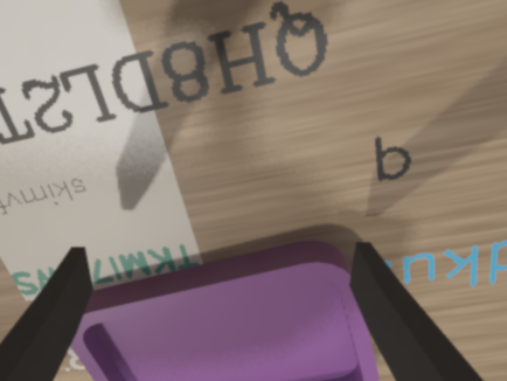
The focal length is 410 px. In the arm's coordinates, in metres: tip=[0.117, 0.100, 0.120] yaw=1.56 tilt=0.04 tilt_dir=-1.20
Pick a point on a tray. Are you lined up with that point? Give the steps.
Tray: at (230, 341)
Spot straight below the gripper: (221, 224)
Offset right in the picture: about 0.003 m
Offset up in the picture: about -0.056 m
Picture right, in the arm's axes = (cos(yaw), sin(yaw)) = (cos(1.56), sin(1.56)) = (0.011, 1.000)
Picture up, in the arm's axes = (-sin(yaw), cos(yaw)) = (-1.000, 0.011)
Move = offset right * picture right + offset up * picture up = 0.003 * (0.011, 1.000) + (-0.056) * (-1.000, 0.011) = (0.056, 0.002) m
New position = tip + move = (0.117, 0.100) + (0.056, 0.002) = (0.173, 0.102) m
Length of the move = sqrt(0.056^2 + 0.002^2) = 0.056 m
Lined up (within 0.02 m)? 0.056 >= 0.02, so no
